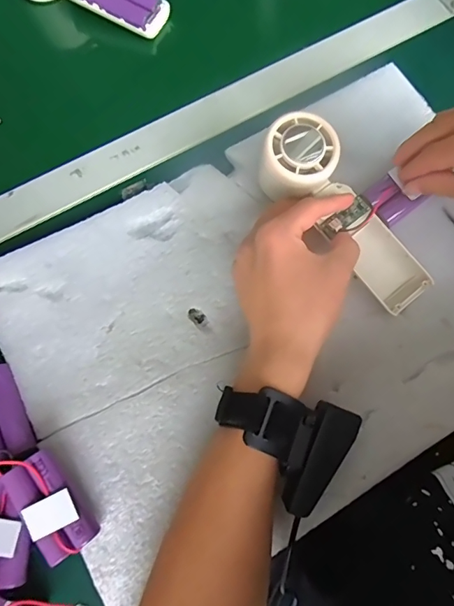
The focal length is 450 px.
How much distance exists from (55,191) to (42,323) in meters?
0.117

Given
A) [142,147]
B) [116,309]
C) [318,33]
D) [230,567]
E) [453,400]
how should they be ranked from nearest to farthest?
[230,567]
[453,400]
[116,309]
[142,147]
[318,33]

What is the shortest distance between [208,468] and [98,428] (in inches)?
3.64

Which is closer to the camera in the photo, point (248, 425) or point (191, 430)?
point (248, 425)

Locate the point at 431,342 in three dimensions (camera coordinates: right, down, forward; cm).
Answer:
(15.2, 3.0, 32.4)

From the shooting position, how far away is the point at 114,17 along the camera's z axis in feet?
1.390

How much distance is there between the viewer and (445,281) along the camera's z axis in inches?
13.23

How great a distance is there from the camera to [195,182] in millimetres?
373

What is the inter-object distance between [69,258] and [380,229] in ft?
0.798

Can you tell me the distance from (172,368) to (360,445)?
145mm

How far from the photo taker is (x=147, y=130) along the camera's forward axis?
15.73 inches

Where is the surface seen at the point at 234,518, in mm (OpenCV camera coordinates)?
(5, 121, 258)

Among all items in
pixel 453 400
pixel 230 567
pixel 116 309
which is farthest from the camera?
pixel 116 309

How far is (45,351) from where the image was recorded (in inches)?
13.54

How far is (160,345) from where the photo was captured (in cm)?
33.8

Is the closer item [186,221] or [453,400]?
[453,400]

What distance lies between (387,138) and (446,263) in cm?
12.2

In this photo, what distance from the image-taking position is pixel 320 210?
30.6 centimetres

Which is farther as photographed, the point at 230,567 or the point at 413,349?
the point at 413,349

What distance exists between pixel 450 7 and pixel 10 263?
467 mm

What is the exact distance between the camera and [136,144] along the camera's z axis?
398mm

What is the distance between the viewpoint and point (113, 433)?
1.065 ft

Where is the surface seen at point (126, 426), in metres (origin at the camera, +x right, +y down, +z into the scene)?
(-0.070, 0.086, 0.325)
